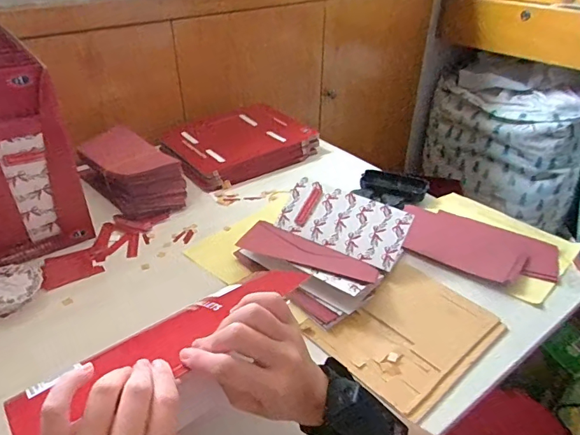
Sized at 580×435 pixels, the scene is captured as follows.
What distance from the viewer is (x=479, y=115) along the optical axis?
4.649 ft

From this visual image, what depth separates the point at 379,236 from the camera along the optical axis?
596 mm

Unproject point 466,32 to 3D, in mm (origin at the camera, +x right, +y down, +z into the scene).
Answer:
(536, -555, 1395)

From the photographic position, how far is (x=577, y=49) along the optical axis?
1183 mm

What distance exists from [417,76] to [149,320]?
1251mm

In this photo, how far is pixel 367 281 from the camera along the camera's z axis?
0.53m

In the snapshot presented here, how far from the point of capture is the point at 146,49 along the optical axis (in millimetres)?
861

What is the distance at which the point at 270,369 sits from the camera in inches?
11.23

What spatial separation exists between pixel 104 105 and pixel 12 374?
53.3 centimetres

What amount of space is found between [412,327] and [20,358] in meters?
0.44

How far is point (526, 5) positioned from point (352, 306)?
1125 millimetres

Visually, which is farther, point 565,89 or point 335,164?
point 565,89

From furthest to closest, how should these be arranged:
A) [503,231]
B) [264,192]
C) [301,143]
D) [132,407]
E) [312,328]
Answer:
[301,143] → [264,192] → [503,231] → [312,328] → [132,407]

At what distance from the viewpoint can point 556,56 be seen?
1241 mm

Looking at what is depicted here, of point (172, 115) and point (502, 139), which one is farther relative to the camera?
point (502, 139)

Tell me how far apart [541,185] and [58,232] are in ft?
4.41

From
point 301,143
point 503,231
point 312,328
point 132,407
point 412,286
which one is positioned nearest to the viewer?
point 132,407

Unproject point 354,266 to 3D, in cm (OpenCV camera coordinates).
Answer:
(8.3, 6.4, 56.2)

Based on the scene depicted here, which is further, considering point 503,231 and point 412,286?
point 503,231

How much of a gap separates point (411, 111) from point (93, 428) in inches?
57.61

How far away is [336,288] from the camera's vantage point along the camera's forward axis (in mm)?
511

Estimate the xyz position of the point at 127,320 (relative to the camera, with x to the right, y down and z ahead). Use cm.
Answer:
(-19.7, 12.5, 52.7)

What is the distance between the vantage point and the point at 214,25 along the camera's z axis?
923 millimetres
